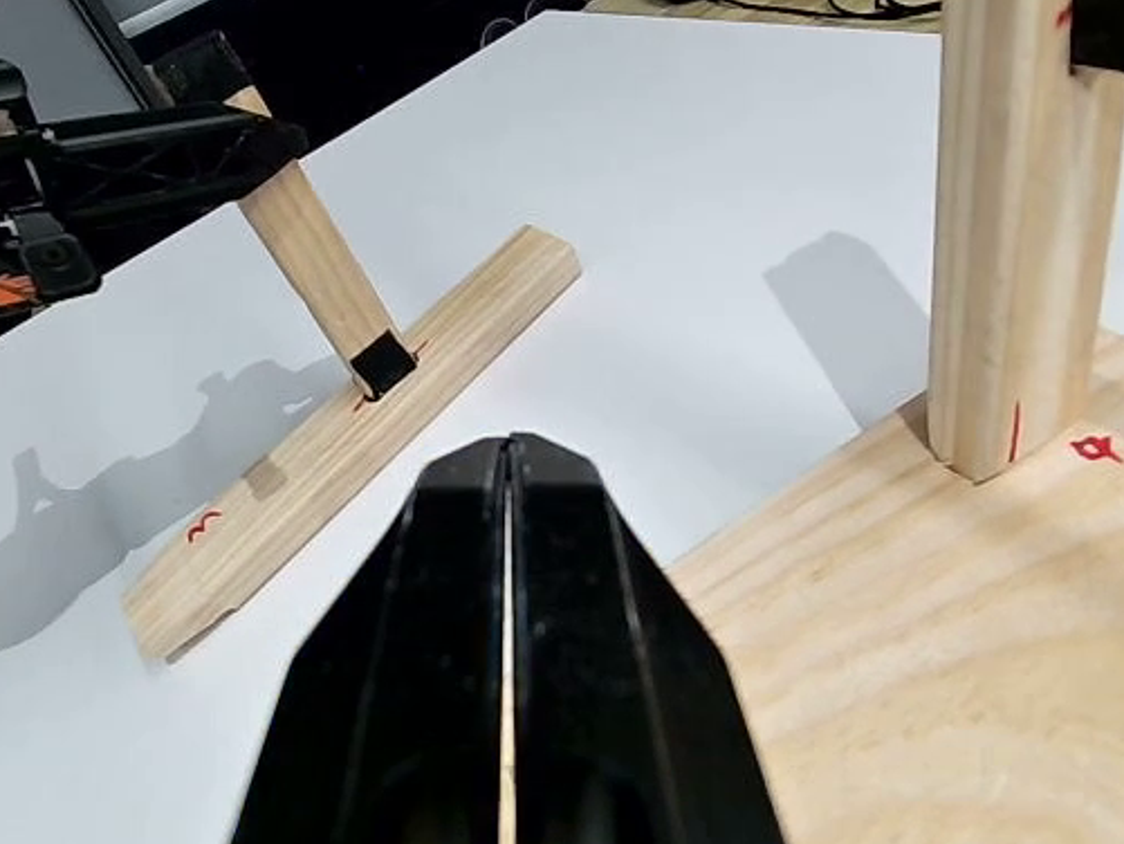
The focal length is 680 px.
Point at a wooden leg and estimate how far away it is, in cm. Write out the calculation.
Position in the image: (1030, 147)
Edges: (942, 151), (1121, 157)
Apparent span = √((1121 − 942)² + (157 − 151)²) = 179 px
Actual span ≈ 3.8 cm
Distance from the camera = focal length × actual span / apparent span = 680 × 3.8 / 179 = 14.4 cm
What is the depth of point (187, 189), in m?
0.205
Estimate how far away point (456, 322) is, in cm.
30.4
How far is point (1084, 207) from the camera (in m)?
0.144
